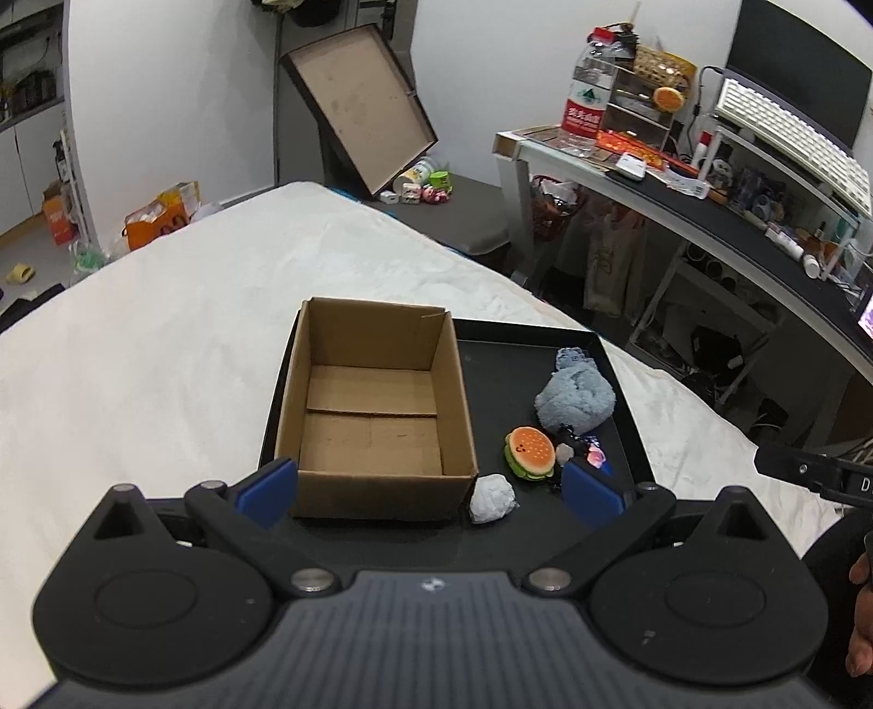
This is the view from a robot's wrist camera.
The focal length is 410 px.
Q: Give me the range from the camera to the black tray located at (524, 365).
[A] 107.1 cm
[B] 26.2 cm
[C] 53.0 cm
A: C
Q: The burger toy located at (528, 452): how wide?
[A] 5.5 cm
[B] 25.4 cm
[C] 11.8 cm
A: A
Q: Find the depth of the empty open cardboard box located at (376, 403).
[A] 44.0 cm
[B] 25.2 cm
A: A
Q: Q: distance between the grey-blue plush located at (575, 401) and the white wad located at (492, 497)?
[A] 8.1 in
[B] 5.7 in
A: B
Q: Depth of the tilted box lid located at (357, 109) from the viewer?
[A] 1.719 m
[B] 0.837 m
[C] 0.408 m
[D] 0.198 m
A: B
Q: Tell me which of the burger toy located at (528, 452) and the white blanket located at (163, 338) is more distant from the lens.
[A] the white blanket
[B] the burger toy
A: A
